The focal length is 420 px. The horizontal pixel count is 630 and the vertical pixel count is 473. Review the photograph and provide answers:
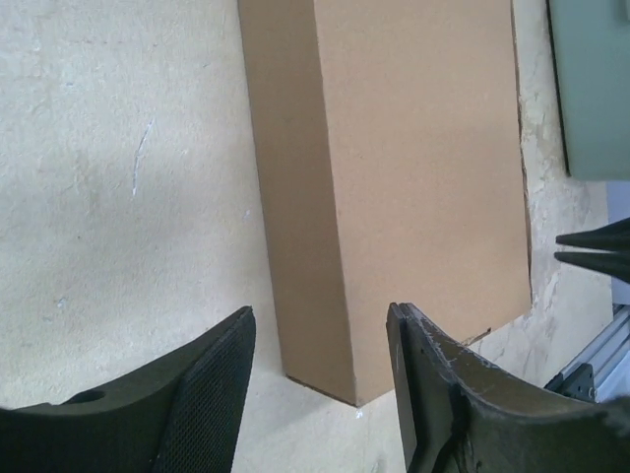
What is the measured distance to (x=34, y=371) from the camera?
0.173 meters

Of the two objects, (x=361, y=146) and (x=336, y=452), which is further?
(x=336, y=452)

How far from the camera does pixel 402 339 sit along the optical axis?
0.431 ft

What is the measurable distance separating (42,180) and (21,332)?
0.059 m

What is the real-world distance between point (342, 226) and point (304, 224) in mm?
25

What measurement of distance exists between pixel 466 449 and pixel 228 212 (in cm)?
17.5

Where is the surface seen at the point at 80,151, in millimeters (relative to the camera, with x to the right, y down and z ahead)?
(-96, -35, 182)

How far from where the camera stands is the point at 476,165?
0.255 m

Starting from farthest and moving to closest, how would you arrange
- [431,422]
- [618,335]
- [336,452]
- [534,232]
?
[618,335] → [534,232] → [336,452] → [431,422]

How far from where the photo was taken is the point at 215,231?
218 mm

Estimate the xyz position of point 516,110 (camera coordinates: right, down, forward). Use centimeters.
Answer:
(14.2, -8.9, 28.7)

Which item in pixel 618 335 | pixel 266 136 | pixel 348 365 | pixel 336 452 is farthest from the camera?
pixel 618 335

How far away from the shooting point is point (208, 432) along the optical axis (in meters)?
0.097

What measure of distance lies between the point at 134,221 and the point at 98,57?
7.0cm

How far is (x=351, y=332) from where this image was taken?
0.192 m

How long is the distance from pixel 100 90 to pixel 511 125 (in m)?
0.247

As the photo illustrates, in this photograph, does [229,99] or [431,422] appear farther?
[229,99]

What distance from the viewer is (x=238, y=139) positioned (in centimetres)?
22.6

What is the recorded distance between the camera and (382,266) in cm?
20.3

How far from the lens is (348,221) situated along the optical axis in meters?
0.191

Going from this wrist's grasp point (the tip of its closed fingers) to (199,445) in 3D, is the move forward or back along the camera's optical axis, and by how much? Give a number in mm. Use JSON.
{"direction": "back", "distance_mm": 57}

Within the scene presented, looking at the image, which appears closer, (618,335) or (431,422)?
(431,422)

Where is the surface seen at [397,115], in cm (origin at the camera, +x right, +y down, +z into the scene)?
(4.2, -6.1, 21.0)

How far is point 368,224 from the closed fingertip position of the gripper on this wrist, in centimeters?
6.2

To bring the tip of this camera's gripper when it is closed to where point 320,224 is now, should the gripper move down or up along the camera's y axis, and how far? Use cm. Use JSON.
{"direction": "up", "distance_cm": 3.1}

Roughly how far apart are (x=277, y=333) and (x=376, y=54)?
0.509ft

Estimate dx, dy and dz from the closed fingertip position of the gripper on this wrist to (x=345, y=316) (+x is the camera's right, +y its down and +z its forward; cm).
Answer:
(0.9, 1.1, 4.5)
